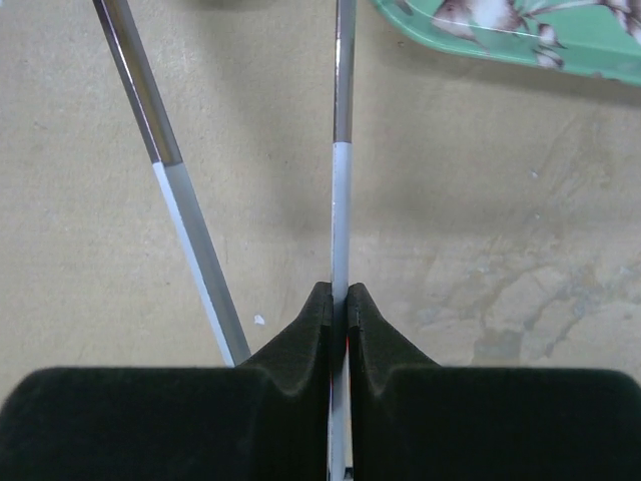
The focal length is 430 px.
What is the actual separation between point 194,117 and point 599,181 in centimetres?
17.7

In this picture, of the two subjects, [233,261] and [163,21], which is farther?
[233,261]

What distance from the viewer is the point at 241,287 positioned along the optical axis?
208 mm

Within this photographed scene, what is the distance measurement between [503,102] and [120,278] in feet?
0.615

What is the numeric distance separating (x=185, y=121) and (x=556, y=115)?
154mm

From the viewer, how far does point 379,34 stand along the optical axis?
0.167 metres

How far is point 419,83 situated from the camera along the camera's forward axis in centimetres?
17.3

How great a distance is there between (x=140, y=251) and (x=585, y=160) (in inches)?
7.98

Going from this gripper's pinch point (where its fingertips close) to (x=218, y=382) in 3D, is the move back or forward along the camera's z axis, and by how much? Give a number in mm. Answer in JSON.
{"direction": "back", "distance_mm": 115}

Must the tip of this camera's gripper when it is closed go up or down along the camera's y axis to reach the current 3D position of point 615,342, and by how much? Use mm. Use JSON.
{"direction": "down", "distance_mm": 35}

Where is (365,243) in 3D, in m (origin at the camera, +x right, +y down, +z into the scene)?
(0.021, 0.001, 0.198)

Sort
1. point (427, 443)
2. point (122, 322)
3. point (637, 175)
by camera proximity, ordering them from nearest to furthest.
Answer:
point (427, 443) → point (637, 175) → point (122, 322)

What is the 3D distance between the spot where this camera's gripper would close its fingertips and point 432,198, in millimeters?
69

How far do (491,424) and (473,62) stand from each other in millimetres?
169

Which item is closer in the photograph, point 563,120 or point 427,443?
point 427,443

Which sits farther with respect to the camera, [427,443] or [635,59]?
[635,59]

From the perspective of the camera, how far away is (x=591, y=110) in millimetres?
174

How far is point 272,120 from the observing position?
0.180 meters

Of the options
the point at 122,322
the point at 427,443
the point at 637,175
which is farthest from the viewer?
the point at 122,322

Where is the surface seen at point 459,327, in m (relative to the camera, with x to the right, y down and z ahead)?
(0.070, 0.043, 0.213)

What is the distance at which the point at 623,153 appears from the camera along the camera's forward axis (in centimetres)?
17.9

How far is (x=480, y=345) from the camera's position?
8.52 inches

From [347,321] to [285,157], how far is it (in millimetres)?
85

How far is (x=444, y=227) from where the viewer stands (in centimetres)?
19.4

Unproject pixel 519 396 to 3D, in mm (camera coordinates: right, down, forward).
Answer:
(15, 12, 32)

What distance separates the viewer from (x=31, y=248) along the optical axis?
8.01 inches

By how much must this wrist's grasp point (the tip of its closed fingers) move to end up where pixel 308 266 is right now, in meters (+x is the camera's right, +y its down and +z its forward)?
(-0.012, -0.006, 0.054)
